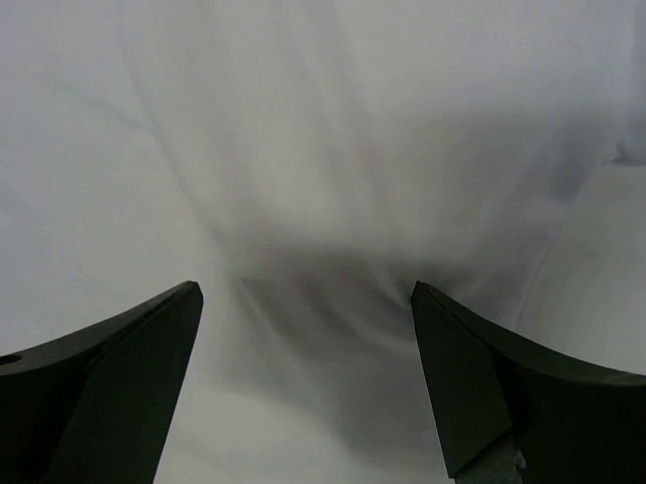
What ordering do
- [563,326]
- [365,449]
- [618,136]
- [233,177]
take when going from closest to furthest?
1. [618,136]
2. [563,326]
3. [233,177]
4. [365,449]

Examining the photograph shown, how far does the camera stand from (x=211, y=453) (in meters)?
0.21

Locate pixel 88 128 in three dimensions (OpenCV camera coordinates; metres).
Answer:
(-0.104, -0.053, 0.173)

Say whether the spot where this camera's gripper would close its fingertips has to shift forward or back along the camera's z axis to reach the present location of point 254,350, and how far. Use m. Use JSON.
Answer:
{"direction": "forward", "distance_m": 0.033}

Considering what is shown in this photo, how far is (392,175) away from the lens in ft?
0.46

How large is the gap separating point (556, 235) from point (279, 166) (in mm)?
101

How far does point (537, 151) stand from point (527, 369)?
8.1 cm

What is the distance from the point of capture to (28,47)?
0.557 feet

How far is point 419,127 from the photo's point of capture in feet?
0.44

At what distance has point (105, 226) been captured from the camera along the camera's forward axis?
188mm

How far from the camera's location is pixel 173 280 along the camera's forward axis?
7.29 inches

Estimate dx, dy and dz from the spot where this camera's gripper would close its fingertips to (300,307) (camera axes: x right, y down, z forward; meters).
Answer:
(-0.003, 0.008, 0.019)

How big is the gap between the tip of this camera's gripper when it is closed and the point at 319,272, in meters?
0.01

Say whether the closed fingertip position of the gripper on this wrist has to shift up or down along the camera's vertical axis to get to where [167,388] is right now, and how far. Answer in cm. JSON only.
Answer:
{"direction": "down", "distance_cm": 2.6}

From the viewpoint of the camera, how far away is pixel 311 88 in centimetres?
14.0

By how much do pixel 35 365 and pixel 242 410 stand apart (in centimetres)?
14.0

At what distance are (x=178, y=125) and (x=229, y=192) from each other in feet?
0.11

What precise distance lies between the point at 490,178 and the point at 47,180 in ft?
0.65

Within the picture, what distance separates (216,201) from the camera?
0.17 m

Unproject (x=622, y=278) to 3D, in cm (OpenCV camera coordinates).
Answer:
(9.8, 1.0, 12.8)

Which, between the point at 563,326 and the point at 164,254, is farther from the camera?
the point at 164,254

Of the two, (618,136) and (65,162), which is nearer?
(618,136)

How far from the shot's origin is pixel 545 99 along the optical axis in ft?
0.39

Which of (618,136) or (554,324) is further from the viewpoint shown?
(554,324)

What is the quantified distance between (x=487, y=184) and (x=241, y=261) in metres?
0.10

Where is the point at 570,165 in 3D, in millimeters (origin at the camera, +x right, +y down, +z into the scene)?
(78, -26, 123)

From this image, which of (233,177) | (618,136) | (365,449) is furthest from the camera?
(365,449)
